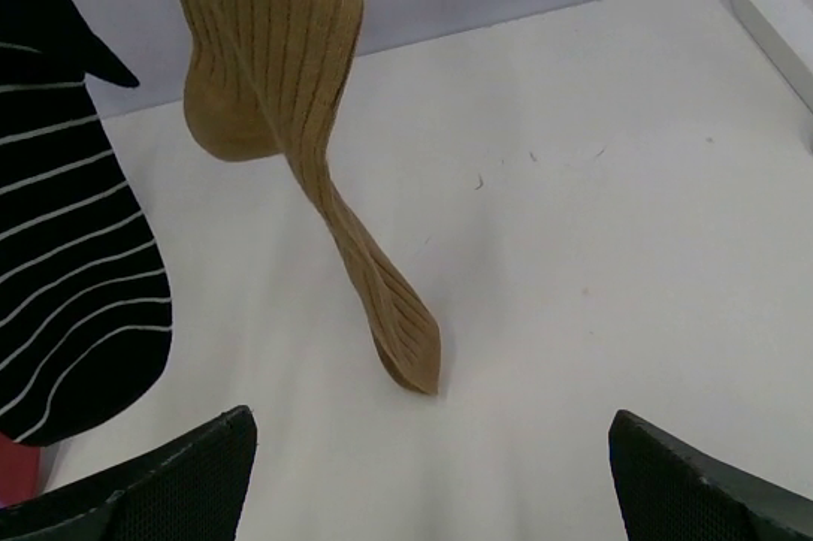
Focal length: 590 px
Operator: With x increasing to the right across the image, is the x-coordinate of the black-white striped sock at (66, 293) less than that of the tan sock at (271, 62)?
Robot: yes
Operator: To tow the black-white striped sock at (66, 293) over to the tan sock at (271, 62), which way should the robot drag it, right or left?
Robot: right
